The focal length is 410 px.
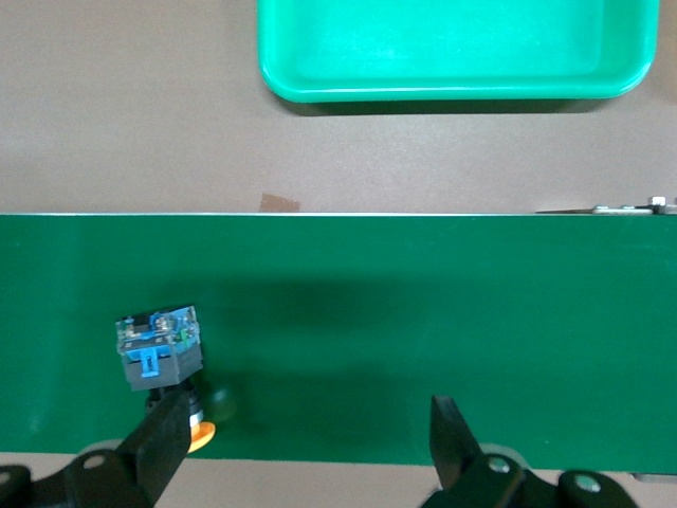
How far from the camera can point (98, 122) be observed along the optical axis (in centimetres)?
30.3

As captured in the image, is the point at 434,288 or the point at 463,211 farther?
the point at 463,211

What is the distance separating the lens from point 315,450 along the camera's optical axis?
24.3 cm

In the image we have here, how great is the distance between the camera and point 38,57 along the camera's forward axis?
0.300 metres

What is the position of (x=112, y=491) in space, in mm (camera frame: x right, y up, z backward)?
(-52, -54, -92)

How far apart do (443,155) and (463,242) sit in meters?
0.091

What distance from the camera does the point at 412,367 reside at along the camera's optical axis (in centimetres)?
23.7

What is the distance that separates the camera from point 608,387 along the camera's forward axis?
23.3cm

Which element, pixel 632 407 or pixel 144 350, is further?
pixel 632 407

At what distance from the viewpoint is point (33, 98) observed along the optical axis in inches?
11.94

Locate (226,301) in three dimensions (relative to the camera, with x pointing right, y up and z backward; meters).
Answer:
(-0.067, -0.026, -0.238)

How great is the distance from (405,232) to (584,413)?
5.82 inches

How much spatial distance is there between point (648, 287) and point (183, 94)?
1.069ft

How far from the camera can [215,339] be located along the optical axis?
0.790ft

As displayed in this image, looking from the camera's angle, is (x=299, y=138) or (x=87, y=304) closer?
(x=87, y=304)

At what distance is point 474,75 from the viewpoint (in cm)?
28.4

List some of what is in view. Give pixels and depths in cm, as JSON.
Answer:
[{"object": "dark-green conveyor belt", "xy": [423, 316], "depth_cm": 23.4}, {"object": "yellow-capped button", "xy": [202, 434], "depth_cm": 23.6}]

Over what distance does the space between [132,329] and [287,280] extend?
8.3 cm
